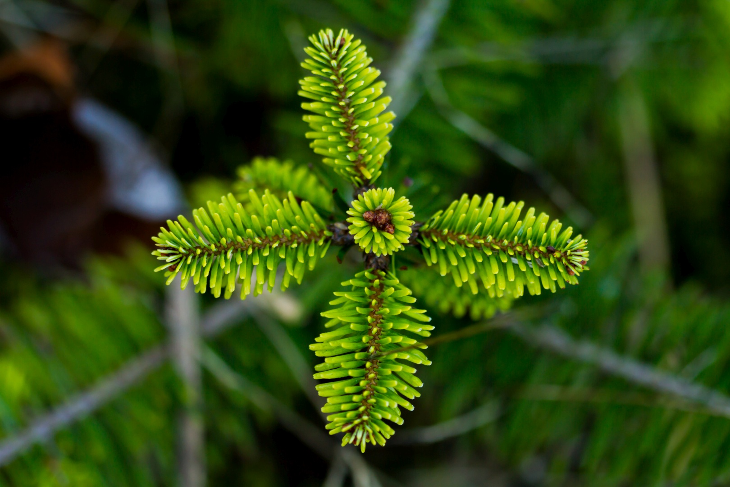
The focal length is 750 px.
Query: Any idea how far the out-of-focus branch at (x=643, y=180) is from the slender stick at (x=507, y=153) (inches)? Number only.
Result: 4.6
Query: What's the depth to the out-of-focus branch at (x=643, y=180) (inches)? Number only.
Result: 14.3
Query: Give me the range from the camera to the slender stick at (x=507, y=153). Measure in inches. Number only.
Result: 11.1
